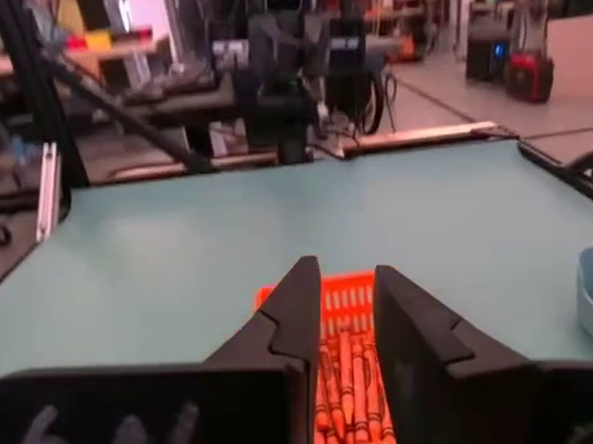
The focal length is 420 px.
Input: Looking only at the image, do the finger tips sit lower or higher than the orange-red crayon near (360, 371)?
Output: higher
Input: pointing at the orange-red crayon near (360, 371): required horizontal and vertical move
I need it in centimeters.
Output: right: 2.5 centimeters / down: 15.7 centimeters
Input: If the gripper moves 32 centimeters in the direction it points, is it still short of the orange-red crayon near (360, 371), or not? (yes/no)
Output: no
